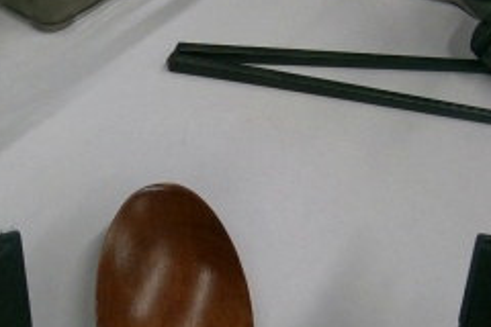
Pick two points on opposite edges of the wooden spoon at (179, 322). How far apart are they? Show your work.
Real size ~ 4.2 cm
Endpoints: (97, 322), (252, 322)
Apparent size = 252 - 97 = 155 px
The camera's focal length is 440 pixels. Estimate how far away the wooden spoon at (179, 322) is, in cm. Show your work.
Distance = focal length * real size / apparent size = 440 * 4.2 / 155 = 11.9 cm
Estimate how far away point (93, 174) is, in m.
0.16
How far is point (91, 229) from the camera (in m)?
0.14
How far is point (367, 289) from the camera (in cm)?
14.2
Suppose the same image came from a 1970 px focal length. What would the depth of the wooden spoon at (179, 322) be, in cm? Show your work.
Distance = focal length * real size / apparent size = 1970 * 4.2 / 155 = 53.4 cm
